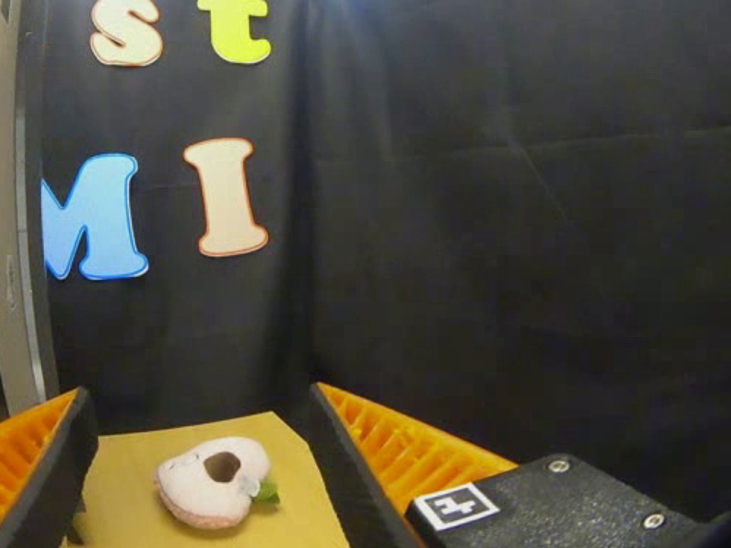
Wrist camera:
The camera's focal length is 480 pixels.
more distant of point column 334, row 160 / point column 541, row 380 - Point column 334, row 160
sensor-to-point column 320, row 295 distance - 113.5 cm
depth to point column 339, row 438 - 13.1 cm
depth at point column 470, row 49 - 84.7 cm
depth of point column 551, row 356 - 79.0 cm
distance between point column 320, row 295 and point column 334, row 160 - 36.8 cm
